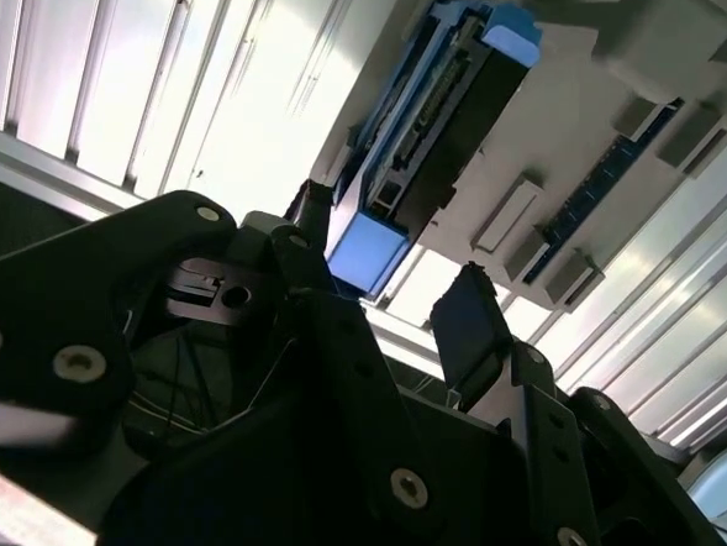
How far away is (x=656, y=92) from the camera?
0.516ft

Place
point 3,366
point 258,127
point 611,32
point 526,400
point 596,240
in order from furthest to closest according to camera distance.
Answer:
point 596,240, point 258,127, point 611,32, point 526,400, point 3,366

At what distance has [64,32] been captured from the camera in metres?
0.288

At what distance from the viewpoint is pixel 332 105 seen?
0.304 metres

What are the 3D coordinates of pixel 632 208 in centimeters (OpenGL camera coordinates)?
(17.8, 4.3, -32.4)

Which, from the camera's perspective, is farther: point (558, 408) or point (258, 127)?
point (258, 127)

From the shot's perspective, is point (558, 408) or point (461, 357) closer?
point (558, 408)

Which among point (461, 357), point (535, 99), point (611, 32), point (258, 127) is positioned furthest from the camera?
point (258, 127)

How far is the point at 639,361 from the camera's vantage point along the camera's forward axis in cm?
39.5

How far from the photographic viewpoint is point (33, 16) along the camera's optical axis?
11.21 inches

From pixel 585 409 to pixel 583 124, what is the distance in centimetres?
23.7

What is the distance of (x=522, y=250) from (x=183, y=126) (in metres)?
0.238

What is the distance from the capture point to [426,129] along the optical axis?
6.18 inches

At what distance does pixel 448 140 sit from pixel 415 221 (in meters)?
0.030

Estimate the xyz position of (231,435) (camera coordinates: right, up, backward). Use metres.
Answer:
(-0.019, -0.023, -0.069)

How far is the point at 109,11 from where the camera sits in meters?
0.283

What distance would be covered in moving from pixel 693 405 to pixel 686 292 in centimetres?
12.2

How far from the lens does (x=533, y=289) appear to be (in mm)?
354

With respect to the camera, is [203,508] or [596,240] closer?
[203,508]

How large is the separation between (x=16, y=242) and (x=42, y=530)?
1524mm

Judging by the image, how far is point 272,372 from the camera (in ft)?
0.304

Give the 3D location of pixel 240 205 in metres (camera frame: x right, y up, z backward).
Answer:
(-0.086, 0.047, -0.340)

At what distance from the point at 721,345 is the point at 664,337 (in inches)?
1.85
